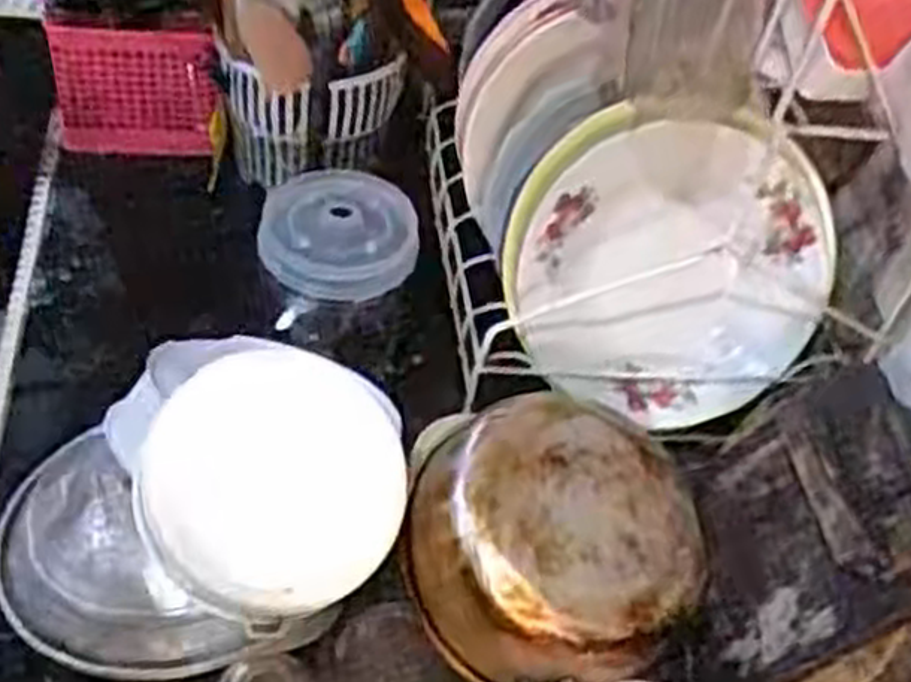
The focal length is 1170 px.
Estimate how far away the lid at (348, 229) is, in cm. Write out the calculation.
Edge pixels: (256, 238), (419, 238)
Actual span: about 12.2 cm
Span in pixels = 419 - 256 = 163 px
Depth = focal length * actual span / span in pixels = 1170 * 12.2 / 163 = 87.6 cm
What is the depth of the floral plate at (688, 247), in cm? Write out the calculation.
Edge pixels: (499, 268), (836, 268)
Actual span: about 22.8 cm
Span in pixels = 836 - 499 = 337 px
Depth = focal length * actual span / span in pixels = 1170 * 22.8 / 337 = 79.2 cm
